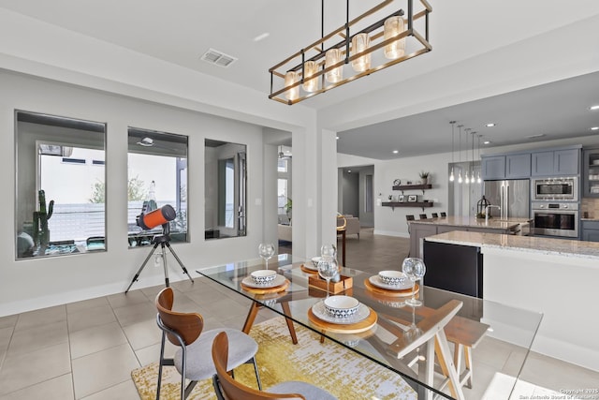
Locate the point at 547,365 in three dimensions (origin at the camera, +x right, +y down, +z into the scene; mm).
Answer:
(1915, 1281, 2232)

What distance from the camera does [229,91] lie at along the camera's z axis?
136 inches

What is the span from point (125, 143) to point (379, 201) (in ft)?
26.5

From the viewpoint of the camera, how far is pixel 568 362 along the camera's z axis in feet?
7.51

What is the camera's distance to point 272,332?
106 inches

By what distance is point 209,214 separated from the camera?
4848 mm

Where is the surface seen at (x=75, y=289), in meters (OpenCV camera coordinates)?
(-2.73, 1.10, 3.52)

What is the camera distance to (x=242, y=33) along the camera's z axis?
8.08 feet

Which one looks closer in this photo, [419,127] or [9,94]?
[9,94]

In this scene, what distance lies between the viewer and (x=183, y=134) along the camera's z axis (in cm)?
446

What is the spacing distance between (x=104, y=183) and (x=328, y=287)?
3.44 m

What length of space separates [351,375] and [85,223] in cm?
363

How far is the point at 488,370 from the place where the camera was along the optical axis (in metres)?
1.32

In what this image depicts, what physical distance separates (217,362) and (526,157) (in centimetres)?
767

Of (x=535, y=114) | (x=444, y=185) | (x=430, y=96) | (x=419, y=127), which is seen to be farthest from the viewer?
(x=444, y=185)

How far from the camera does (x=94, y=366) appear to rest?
220cm

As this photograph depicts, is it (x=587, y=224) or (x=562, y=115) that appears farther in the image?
(x=587, y=224)

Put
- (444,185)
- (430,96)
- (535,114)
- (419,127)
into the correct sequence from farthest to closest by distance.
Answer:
1. (444,185)
2. (419,127)
3. (535,114)
4. (430,96)

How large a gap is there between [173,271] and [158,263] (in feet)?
1.77

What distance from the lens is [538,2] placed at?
6.66 feet

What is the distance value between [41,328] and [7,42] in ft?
8.36

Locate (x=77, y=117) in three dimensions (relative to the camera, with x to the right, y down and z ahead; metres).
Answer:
(-2.73, -1.01, 3.54)
